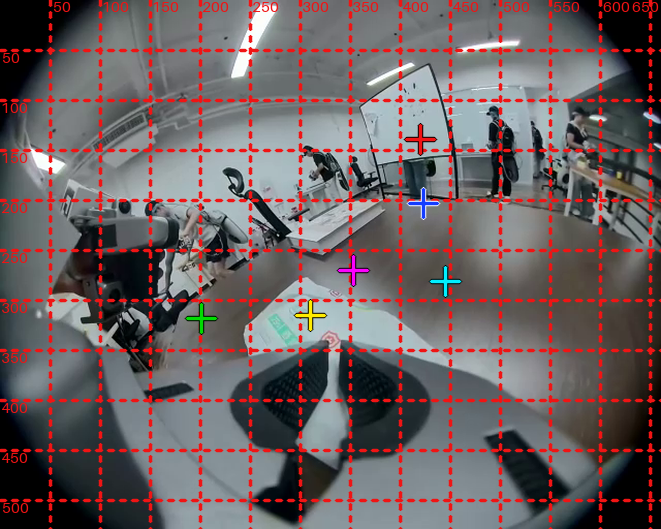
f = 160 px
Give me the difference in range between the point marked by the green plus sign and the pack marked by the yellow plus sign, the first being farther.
0.143 metres.
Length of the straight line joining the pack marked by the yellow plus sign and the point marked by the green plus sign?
0.328 metres.
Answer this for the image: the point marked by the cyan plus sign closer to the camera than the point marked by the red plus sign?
Yep.
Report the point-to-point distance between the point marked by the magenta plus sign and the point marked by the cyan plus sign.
0.141 metres.
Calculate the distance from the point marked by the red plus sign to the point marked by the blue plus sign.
1.495 metres.
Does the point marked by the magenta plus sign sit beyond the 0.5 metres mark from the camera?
Nope.
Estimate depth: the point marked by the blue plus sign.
0.419 metres.
